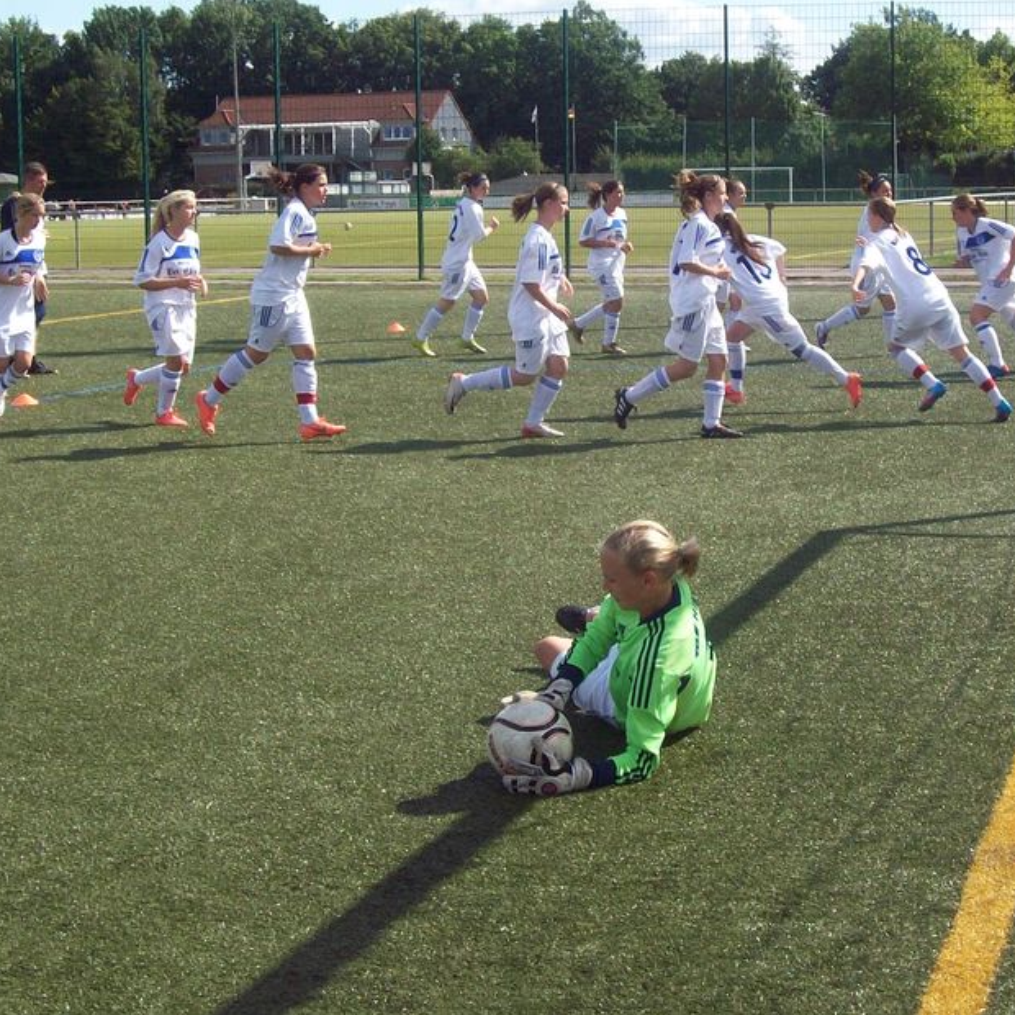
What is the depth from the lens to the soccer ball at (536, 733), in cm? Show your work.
Opposite edges: (486, 737), (573, 737)
Real size across the line of sight ≈ 24.3 cm
Apparent size = 573 - 486 = 87 px
Focal length ≈ 1690 px
Distance from the camera = focal length * real size / apparent size = 1690 * 24.3 / 87 = 472.0 cm
